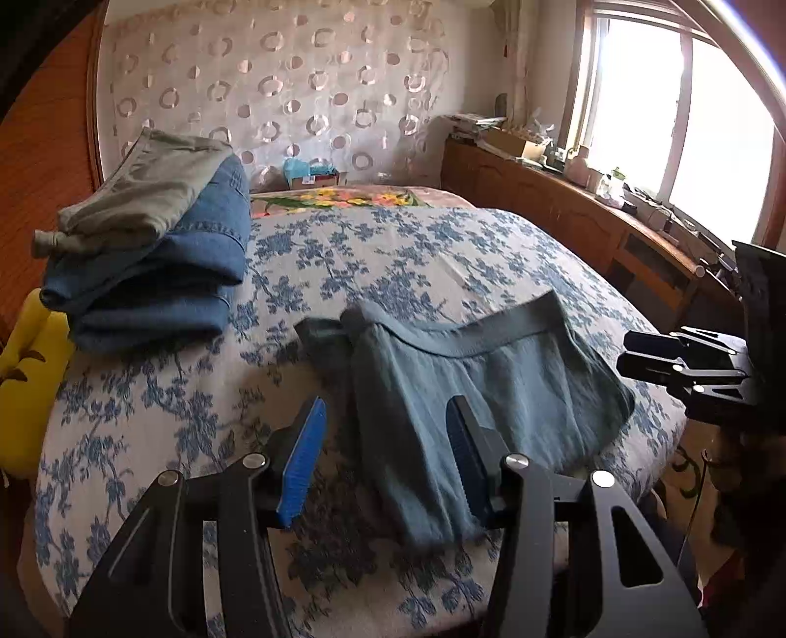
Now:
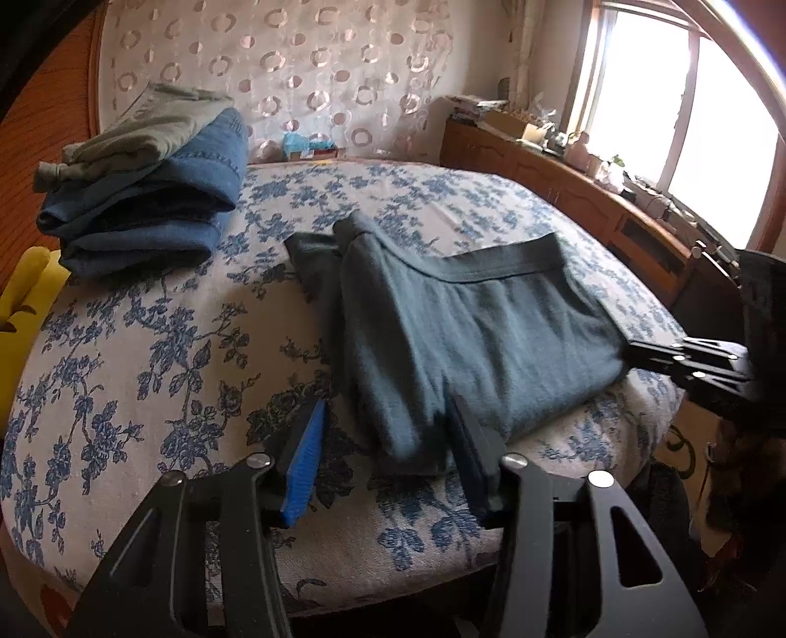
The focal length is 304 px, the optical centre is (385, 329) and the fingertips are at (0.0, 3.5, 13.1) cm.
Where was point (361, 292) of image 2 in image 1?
[373, 389]
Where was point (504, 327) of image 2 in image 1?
[511, 398]
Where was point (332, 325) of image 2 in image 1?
[349, 419]
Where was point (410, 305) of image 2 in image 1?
[421, 393]
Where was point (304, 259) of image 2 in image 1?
[316, 348]
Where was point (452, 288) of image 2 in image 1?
[461, 364]
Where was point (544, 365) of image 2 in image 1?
[546, 433]
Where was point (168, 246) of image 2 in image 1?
[178, 326]
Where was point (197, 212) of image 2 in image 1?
[204, 286]
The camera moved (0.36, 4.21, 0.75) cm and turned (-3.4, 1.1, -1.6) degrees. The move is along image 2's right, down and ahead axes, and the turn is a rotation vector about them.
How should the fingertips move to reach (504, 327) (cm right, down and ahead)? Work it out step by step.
In image 1: (511, 398)
Lens distortion: too large to triangulate
Estimated depth ≈ 17.2 cm
Right of the camera ≈ 7.1 cm
Down from the camera ≈ -0.2 cm
Offset = (right, down, depth) - fingertips = (7.1, -0.2, 17.2) - (0.0, 3.5, 13.1) = (7.1, -3.7, 4.1) cm
Between the fingers? no
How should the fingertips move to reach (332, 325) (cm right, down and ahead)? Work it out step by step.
In image 1: (349, 419)
Lens distortion: small
Corrected for the turn = (349, 419) rotated by (3.4, -1.1, 1.6) degrees = (341, 399)
Shift in y = 399 - 325 = 74 px
Pixels from centre = 399 - 329 = 70 px
Depth = (focal length × move down - pixels from centre × move ahead) / shift = (304 × 4.21 - 70 × 0.75) / 74 = (1279.84 - 52.5) / 74 = 1227.34 / 74 = 16.6 cm
Right of the camera = (x - centre x) × depth / focal length = (332 - 385) × 16.6 / 304 = -2.9 cm
Down from the camera = (y - centre y) × depth / focal length = (325 - 329) × 16.6 / 304 = -0.2 cm
Offset = (right, down, depth) - fingertips = (-2.9, -0.2, 16.6) - (0.0, 3.5, 13.1) = (-2.9, -3.7, 3.5) cm
Between the fingers? no
